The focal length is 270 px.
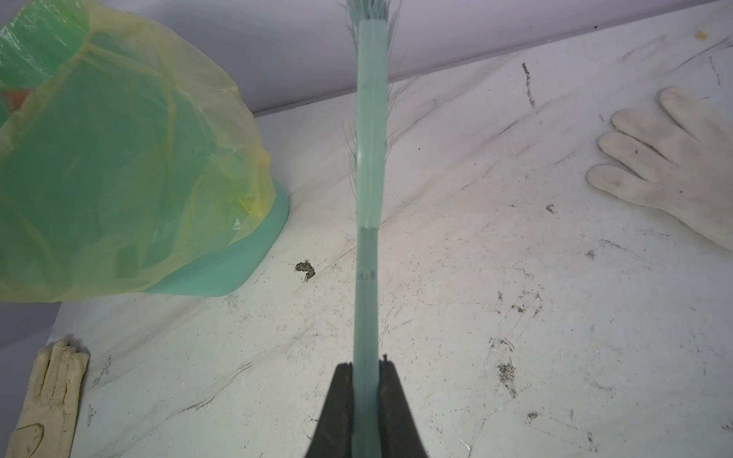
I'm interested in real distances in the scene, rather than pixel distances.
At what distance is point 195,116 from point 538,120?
37.2cm

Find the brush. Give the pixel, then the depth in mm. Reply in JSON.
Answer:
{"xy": [371, 157], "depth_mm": 93}

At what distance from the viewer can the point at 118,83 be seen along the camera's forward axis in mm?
175

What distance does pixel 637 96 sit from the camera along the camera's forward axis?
30.5 centimetres

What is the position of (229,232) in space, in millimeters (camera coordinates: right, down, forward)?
(-149, 3, 290)

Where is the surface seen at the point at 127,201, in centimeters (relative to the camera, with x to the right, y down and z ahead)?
(-18.0, -1.9, 19.9)

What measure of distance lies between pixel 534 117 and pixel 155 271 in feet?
1.457

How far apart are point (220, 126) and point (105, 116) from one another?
0.077 meters

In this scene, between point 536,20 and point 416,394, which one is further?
point 536,20

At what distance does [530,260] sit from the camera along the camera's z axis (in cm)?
28.9

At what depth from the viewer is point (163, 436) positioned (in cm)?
35.5

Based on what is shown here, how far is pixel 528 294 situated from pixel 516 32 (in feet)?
1.111

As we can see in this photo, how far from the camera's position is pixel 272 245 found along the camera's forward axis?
1.295 feet

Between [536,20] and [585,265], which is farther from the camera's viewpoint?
[536,20]

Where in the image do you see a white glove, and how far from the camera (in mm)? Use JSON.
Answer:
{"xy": [667, 169], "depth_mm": 271}

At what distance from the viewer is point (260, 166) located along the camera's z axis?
29.9 centimetres

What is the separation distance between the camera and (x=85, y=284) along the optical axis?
20.4 cm

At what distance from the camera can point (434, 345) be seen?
0.292 m

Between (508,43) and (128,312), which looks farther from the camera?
(128,312)

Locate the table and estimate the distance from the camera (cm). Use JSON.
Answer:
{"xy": [502, 302], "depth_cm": 28.5}
